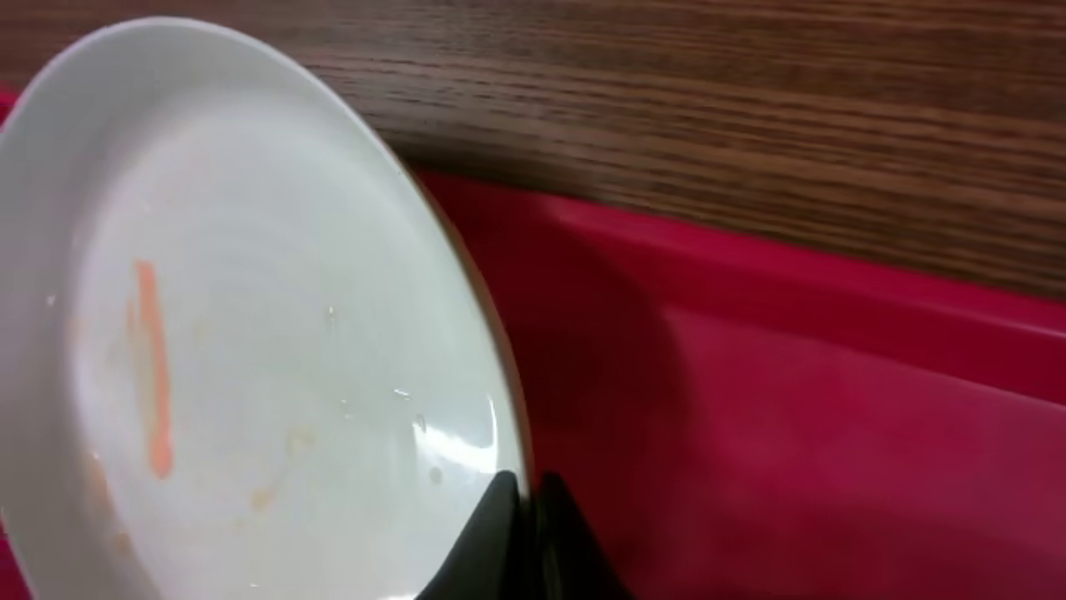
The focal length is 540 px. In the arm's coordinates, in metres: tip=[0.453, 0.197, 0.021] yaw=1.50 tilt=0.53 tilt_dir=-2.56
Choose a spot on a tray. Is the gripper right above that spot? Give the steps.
Tray: pixel (800, 415)
Spot straight below the gripper: (566, 456)
Offset right in the picture ≈ 0.046 m
Offset up in the picture ≈ 0.012 m
Picture right, in the arm's axes = (cos(yaw), sin(yaw)) = (cos(1.50), sin(1.50)) = (0.071, 0.997)
Picture up, in the arm's axes = (-sin(yaw), cos(yaw)) = (-0.997, 0.071)
Move = offset right × picture right + offset up × picture up = 0.046 × (0.071, 0.997) + 0.012 × (-0.997, 0.071) = (-0.009, 0.047) m
Goal = tip + move = (0.453, 0.197) + (-0.009, 0.047) = (0.444, 0.244) m
Distance to move = √((-0.009)² + 0.047²) = 0.048 m
Lined up (within 0.02 m)? 0.048 ≥ 0.02, so no
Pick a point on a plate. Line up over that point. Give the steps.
Plate: pixel (234, 334)
Spot straight below the gripper: (566, 456)
Offset right in the picture ≈ -0.082 m
Offset up in the picture ≈ 0.024 m
Picture right, in the arm's axes = (cos(yaw), sin(yaw)) = (cos(1.50), sin(1.50)) = (0.071, 0.997)
Picture up, in the arm's axes = (-sin(yaw), cos(yaw)) = (-0.997, 0.071)
Move = offset right × picture right + offset up × picture up = -0.082 × (0.071, 0.997) + 0.024 × (-0.997, 0.071) = (-0.030, -0.080) m
Goal = tip + move = (0.453, 0.197) + (-0.030, -0.080) = (0.423, 0.117) m
Distance to move = √((-0.030)² + (-0.080)²) = 0.085 m
Already lined up (within 0.02 m)? 0.085 ≥ 0.02, so no
